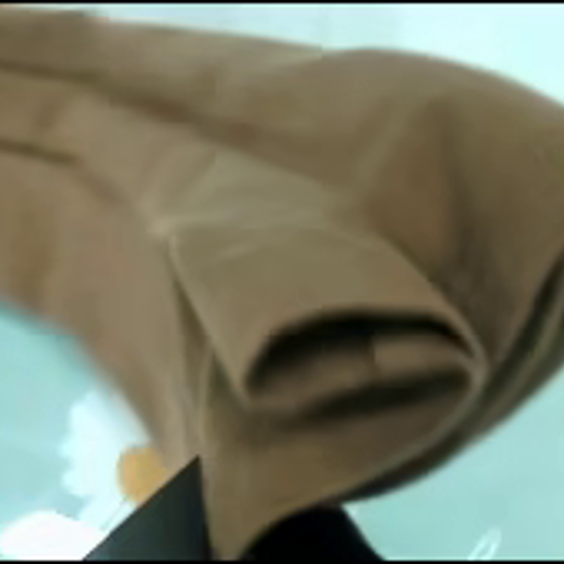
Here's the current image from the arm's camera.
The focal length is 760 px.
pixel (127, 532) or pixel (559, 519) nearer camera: pixel (127, 532)
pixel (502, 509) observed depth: 0.351 metres
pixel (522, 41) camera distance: 0.321 metres
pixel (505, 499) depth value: 0.350 metres
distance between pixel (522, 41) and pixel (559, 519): 0.203 metres
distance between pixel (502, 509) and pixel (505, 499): 0.005 metres
